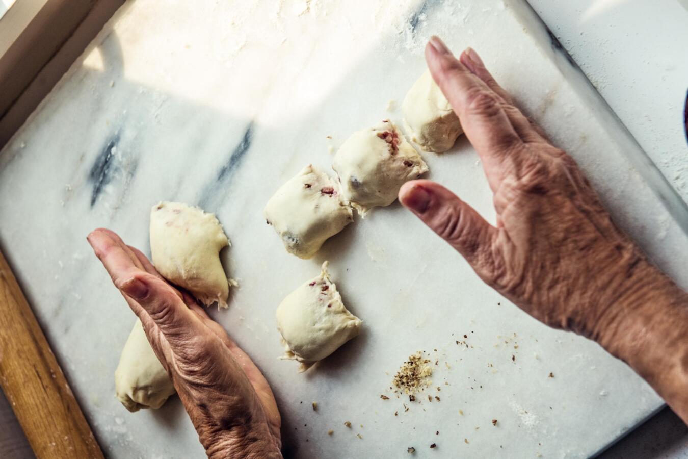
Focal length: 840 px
Operator: If I'm looking through this camera, how far away is the unbaked dough piece at pixel column 315, row 321 (meters)? Reply in plain English.
Robot: Estimated at 0.481m.
Operator: Estimate depth: the pile of chopped nuts at pixel column 414, row 374. I need it in meters. Reply in plain English.
Robot: Looks like 0.480m.
Operator: Guess how far pixel column 540, row 5 is from the lens. I need it in meters. Reply in plain English.
Robot: 0.460m from the camera.
Operator: Checking: how far is pixel column 544, row 82 from my camera right now (meters)? Reply in plain English.
Robot: I'd estimate 0.439m.
Operator: Pixel column 544, row 82 to the unbaked dough piece at pixel column 315, row 321, how far (meters)? Reply in plain English.
Robot: Just about 0.181m.
Operator: distance from camera to pixel column 174, row 41 (meters)? Reply in plain English.
Robot: The depth is 0.546m.
Operator: Give the depth of pixel column 31, row 150 relative to the camera. I need it in meters. Reply in plain English.
Robot: Roughly 0.602m.
Operator: Estimate, in the real 3D scene, the distance from pixel column 31, row 150 to the pile of chopped nuts at pixel column 414, row 374. I need it in meters. Reply in plain English.
Robot: Around 0.322m, point to point.
